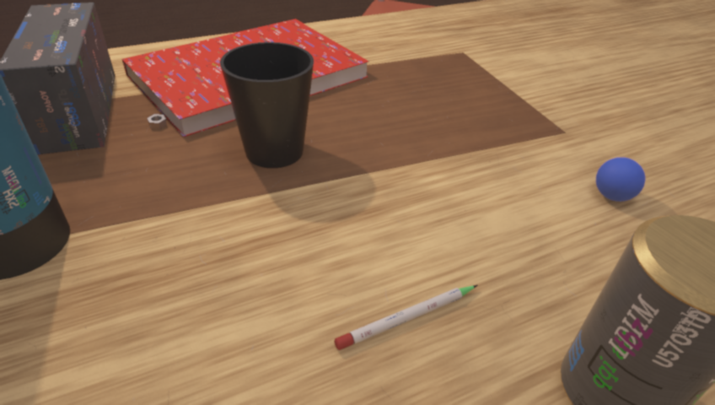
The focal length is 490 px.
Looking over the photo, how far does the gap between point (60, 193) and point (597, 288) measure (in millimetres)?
448

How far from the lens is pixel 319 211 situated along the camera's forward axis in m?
0.42

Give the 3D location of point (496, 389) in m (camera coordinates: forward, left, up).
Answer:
(0.306, -0.086, -0.116)

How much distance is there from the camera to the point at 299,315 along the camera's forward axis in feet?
1.12

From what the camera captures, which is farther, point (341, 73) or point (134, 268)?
point (341, 73)

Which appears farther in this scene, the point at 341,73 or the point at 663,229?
the point at 341,73

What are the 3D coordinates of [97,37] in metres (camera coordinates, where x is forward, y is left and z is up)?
(0.529, 0.279, 0.177)

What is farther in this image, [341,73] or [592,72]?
[592,72]

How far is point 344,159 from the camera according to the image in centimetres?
48.4

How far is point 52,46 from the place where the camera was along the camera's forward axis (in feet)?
1.48

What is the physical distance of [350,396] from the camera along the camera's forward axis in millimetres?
298

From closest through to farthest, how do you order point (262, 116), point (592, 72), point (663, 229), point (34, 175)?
point (663, 229), point (34, 175), point (262, 116), point (592, 72)

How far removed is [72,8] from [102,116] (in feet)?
0.42

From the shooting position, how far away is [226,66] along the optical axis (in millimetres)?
431

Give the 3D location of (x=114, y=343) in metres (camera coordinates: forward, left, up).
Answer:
(0.319, 0.157, -0.091)

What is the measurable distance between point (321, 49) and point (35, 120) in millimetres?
329

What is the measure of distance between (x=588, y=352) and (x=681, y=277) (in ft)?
0.25

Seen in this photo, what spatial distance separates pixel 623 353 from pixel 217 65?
19.94 inches

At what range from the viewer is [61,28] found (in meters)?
0.48

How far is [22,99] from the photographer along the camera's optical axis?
0.43 m

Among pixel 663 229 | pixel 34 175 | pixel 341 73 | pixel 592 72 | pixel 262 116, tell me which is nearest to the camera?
pixel 663 229

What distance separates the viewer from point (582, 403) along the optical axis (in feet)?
0.94

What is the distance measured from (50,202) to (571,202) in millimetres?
429
